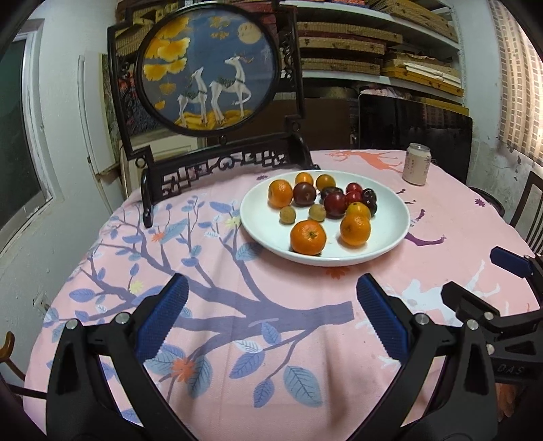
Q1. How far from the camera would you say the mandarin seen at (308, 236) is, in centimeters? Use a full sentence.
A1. Relative to the camera, the mandarin seen at (308, 236) sits at a depth of 20.7cm.

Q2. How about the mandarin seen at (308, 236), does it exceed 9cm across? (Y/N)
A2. N

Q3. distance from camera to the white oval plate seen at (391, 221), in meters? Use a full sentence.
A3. The distance between the lens and the white oval plate seen at (391, 221) is 0.283m.

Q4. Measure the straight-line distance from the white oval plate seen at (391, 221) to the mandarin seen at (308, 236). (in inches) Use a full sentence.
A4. As the crow flies, the white oval plate seen at (391, 221) to the mandarin seen at (308, 236) is 6.5in.

